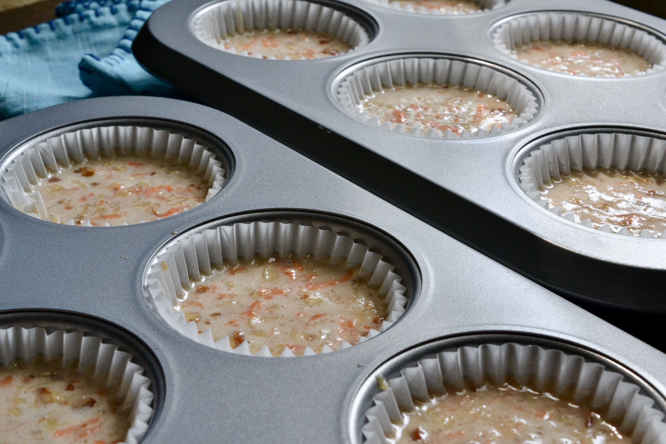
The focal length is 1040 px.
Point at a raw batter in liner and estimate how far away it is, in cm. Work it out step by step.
Pixel: (284, 304)
Edges: (180, 302), (386, 308)
Apparent size = √((386 - 180)² + (308 - 302)²) = 206 px
Actual size ≈ 5.5 cm
Distance from the camera = focal length · actual size / apparent size = 1040 · 5.5 / 206 = 27.8 cm
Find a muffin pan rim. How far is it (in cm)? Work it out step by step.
Pixel: (325, 224)
Edges: (155, 250), (415, 258)
Apparent size = √((415 - 155)² + (258 - 250)²) = 260 px
Actual size ≈ 7.1 cm
Distance from the camera = focal length · actual size / apparent size = 1040 · 7.1 / 260 = 28.4 cm
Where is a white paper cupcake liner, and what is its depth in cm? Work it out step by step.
Pixel: (264, 246)
Edges: (148, 273), (392, 267)
Apparent size = √((392 - 148)² + (273 - 267)²) = 244 px
Actual size ≈ 6.7 cm
Distance from the camera = focal length · actual size / apparent size = 1040 · 6.7 / 244 = 28.6 cm
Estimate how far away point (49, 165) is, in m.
0.329
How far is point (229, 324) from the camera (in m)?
0.271
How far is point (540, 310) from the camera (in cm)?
25.4
